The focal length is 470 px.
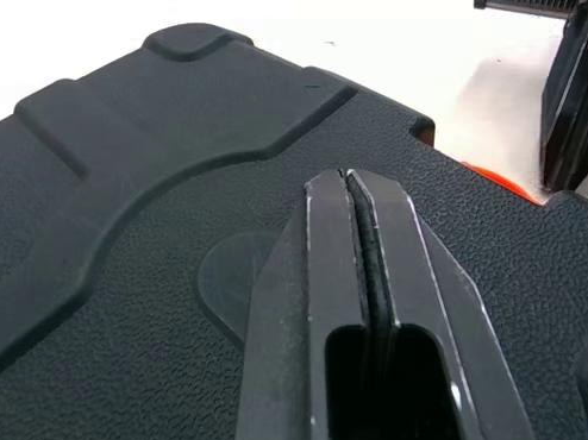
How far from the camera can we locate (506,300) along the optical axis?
0.096 metres

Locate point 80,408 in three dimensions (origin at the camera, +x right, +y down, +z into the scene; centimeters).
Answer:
(-4.1, 3.6, 9.3)

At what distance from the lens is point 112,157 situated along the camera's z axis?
0.141 metres

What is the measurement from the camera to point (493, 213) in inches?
4.36

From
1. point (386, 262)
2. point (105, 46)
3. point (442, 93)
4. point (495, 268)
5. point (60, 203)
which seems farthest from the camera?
point (105, 46)

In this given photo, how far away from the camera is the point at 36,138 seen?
0.158 m

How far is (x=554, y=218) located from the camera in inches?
4.28

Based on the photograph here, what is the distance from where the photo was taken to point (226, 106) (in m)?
0.153

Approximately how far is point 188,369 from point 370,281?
49 mm

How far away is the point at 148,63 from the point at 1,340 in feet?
0.377

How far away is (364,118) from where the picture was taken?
0.143 metres

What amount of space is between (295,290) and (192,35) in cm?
16.5

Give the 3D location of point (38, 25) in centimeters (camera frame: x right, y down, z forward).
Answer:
(-18.4, -14.1, 34.4)

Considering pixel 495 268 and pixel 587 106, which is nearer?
pixel 495 268

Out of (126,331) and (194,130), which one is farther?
(194,130)

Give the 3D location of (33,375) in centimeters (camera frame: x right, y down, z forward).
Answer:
(-5.3, 3.2, 9.9)

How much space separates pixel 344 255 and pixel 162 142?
96 mm

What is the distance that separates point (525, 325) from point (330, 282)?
5.4 centimetres

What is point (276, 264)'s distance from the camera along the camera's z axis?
0.226ft

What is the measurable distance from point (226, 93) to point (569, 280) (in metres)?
0.116

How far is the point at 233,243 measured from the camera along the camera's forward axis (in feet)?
0.373

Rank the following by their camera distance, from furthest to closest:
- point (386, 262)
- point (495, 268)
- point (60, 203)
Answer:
point (60, 203) > point (495, 268) > point (386, 262)

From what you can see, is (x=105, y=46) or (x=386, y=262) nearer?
(x=386, y=262)
